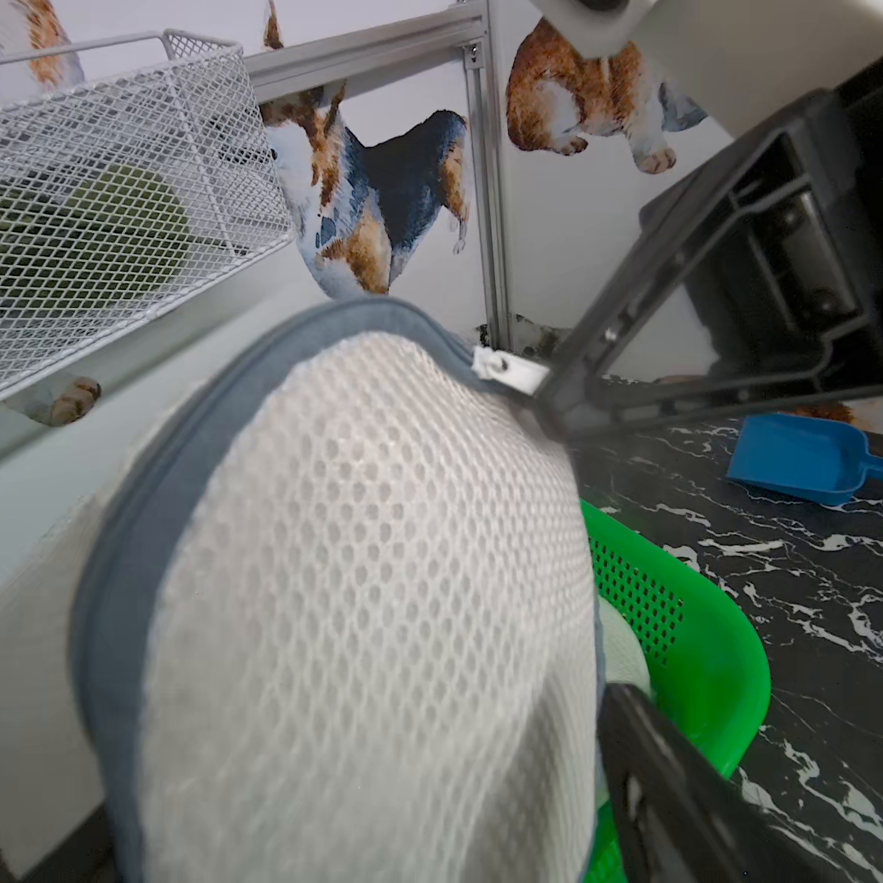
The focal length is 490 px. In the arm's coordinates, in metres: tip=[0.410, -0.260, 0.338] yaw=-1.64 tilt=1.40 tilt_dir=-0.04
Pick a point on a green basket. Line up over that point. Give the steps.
Green basket: pixel (710, 675)
Where the gripper would land: (428, 710)
Offset right in the picture ≈ 0.154 m
Offset up in the picture ≈ 0.133 m
Picture right, in the arm's axes = (cos(yaw), sin(yaw)) = (cos(-1.64), sin(-1.64)) = (-0.069, -0.998)
Picture up, in the arm's axes = (-sin(yaw), cos(yaw)) = (0.998, -0.069)
Move = offset right × picture right + offset up × picture up = 0.154 × (-0.069, -0.998) + 0.133 × (0.998, -0.069) = (0.122, -0.163) m
Goal = tip + move = (0.410, -0.260) + (0.122, -0.163) = (0.532, -0.423) m
Distance to move = √(0.122² + (-0.163)²) = 0.204 m
Lined up to begin with (within 0.02 m)? 0.204 ≥ 0.02, so no
